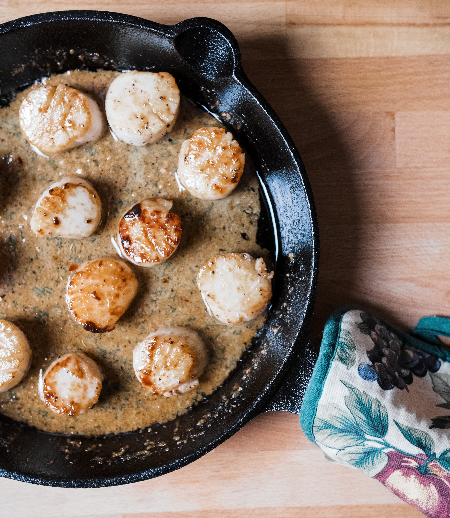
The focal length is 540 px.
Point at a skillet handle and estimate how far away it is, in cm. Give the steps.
Position in the image: (295, 382)
Endpoints: (281, 409), (311, 342)
Size in the image = sqrt((311 - 281)^2 + (409 - 342)^2) = 73 px
True size: about 4.2 cm
Depth = focal length * true size / size in the image = 540 * 4.2 / 73 = 31.1 cm
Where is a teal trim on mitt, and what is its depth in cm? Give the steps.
Position in the image: (320, 373)
Endpoints: (304, 433), (338, 308)
Size in the image = sqrt((338 - 304)^2 + (433 - 308)^2) = 130 px
True size: about 7.2 cm
Depth = focal length * true size / size in the image = 540 * 7.2 / 130 = 29.9 cm
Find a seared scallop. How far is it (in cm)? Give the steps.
Position in the image: (60, 118)
Endpoints: (18, 115), (104, 121)
Size in the image = sqrt((104 - 18)^2 + (121 - 115)^2) = 86 px
True size: about 5.0 cm
Depth = focal length * true size / size in the image = 540 * 5.0 / 86 = 31.4 cm
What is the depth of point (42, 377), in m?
0.32
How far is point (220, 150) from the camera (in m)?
0.31
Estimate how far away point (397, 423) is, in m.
0.30
